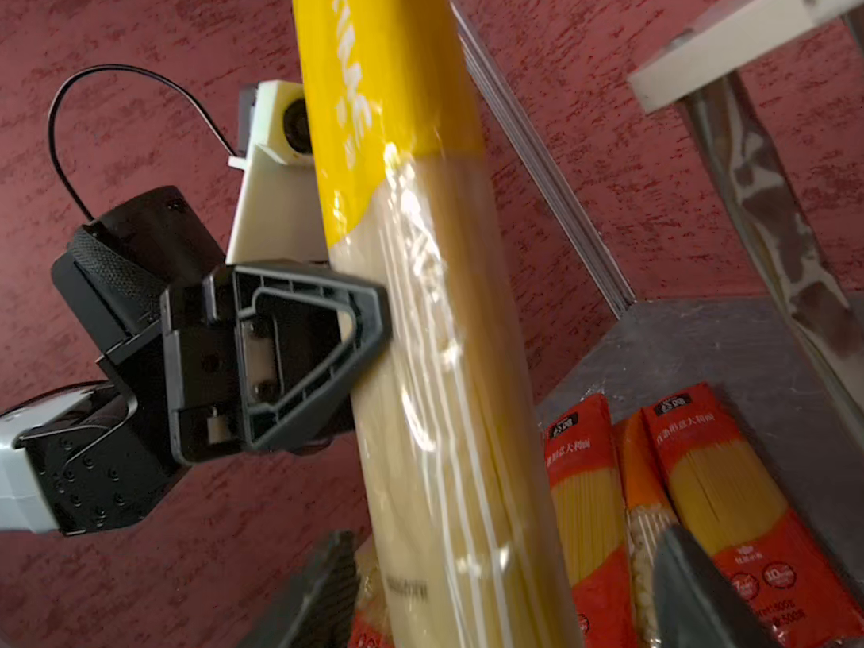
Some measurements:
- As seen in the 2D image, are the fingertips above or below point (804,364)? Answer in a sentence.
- The fingertips appear below point (804,364) in the 2D image.
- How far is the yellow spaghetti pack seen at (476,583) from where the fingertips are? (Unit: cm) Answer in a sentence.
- The distance from the fingertips to the yellow spaghetti pack seen at (476,583) is 3.9 cm.
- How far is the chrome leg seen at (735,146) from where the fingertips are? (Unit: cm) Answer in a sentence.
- The distance from the fingertips to the chrome leg seen at (735,146) is 17.3 cm.
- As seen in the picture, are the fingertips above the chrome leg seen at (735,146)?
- No.
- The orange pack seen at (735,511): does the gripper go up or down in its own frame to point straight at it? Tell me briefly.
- Shift down.
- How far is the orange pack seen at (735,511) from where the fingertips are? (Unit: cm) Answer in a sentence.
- The distance from the fingertips to the orange pack seen at (735,511) is 40.6 cm.
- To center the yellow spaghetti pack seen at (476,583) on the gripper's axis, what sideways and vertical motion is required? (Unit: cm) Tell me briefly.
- Shift 0.4 cm left and 3.4 cm down.
